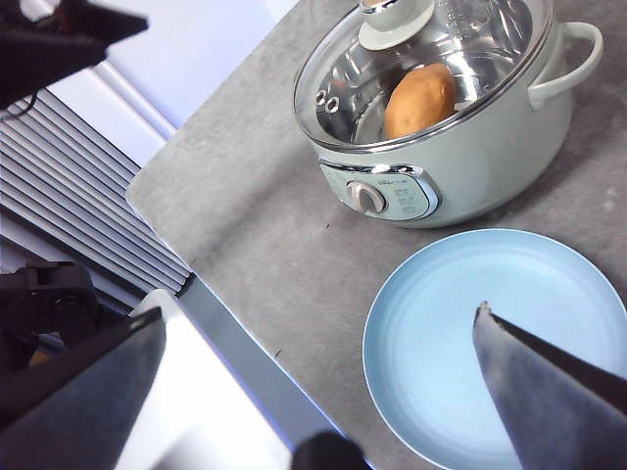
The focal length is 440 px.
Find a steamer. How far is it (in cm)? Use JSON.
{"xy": [490, 157], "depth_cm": 35.6}
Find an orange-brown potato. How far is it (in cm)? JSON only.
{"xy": [421, 98], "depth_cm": 40.8}
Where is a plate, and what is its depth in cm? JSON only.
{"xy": [441, 338], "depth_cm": 38.0}
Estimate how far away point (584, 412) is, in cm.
8.7
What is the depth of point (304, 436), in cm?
40.0
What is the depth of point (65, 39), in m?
0.310
